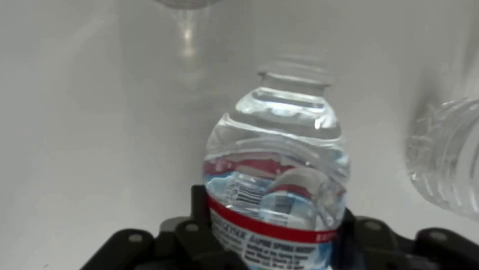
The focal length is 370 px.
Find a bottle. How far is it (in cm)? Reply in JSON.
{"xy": [460, 142], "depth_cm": 17.3}
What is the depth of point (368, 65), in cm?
19.7
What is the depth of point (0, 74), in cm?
17.3
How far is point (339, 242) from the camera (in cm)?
13.5
